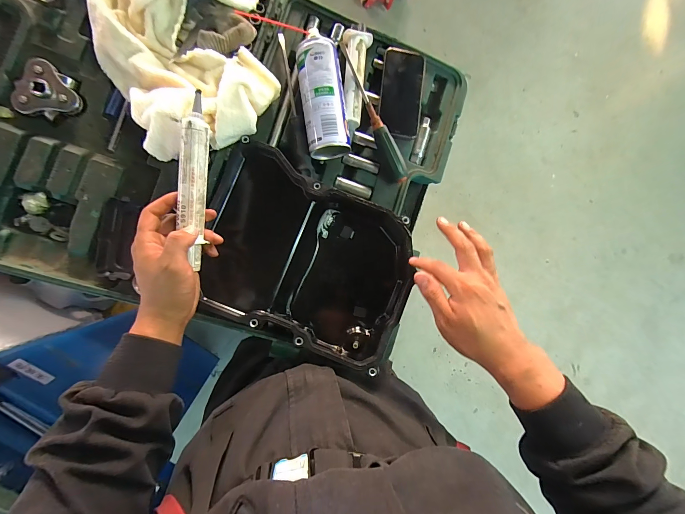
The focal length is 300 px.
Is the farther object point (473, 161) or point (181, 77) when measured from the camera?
point (473, 161)

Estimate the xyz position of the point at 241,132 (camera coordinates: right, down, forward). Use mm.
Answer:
(-146, -180, 435)

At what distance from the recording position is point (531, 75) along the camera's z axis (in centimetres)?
166.9

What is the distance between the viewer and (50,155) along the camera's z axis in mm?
411

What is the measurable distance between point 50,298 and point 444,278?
142.8 cm

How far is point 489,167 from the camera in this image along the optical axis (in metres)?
1.620

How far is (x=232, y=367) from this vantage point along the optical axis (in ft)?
2.469

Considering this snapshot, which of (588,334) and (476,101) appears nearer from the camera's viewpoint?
(476,101)

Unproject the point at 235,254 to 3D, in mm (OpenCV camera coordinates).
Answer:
(-185, -4, 518)

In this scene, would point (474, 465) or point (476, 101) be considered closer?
point (474, 465)

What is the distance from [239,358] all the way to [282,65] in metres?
0.684

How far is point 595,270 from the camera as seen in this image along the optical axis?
1781 mm

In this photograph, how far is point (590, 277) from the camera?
1776 millimetres

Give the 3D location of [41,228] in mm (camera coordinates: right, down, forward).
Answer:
(-434, -41, 434)

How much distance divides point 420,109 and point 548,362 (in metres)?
0.427

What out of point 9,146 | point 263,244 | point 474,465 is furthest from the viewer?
point 263,244

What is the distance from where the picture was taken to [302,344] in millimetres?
413

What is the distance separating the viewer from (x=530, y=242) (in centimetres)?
168.8

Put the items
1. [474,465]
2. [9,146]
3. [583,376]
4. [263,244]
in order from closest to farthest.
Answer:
[474,465] < [9,146] < [263,244] < [583,376]

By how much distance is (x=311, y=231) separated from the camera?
0.484 metres

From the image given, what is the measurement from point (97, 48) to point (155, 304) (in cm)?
37.3

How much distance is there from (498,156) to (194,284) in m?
1.721

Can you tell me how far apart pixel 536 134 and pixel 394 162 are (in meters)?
1.625
